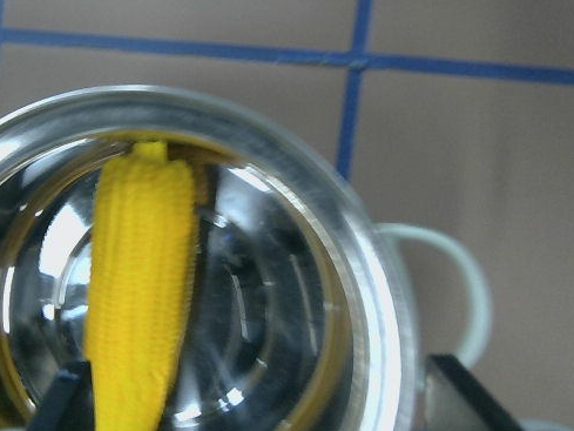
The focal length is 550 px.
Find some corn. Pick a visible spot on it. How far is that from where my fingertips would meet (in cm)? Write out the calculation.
Where the fingertips would meet: at (255, 369), depth ≈ 16.0 cm
Corn: at (143, 223), depth ≈ 27.1 cm
Forward = object depth - fingertip depth = 27.1 - 16.0 = 11.1 cm
Right of the fingertips ≈ -4.7 cm
Down from the fingertips ≈ -3.3 cm
Distance = sqrt(forward^2 + right^2 + down^2) = sqrt(11.1^2 + (-4.7)^2 + (-3.3)^2) = 12.5 cm
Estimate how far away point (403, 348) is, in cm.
21.7
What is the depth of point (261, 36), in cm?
35.2
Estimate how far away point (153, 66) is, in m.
0.359
